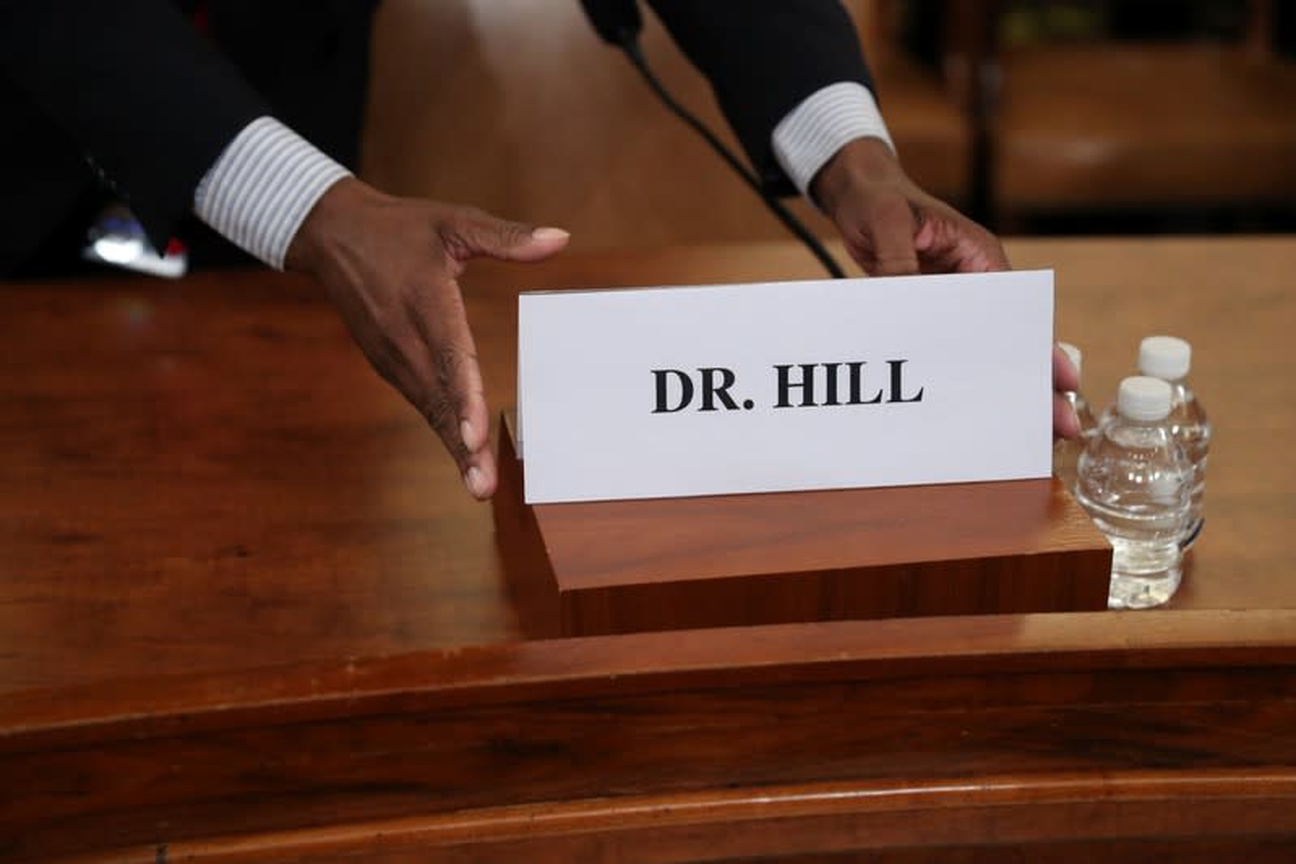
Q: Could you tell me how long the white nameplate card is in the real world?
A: 26.1 cm
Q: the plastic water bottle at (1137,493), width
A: 5.8 cm
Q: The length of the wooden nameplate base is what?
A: 29.3 cm
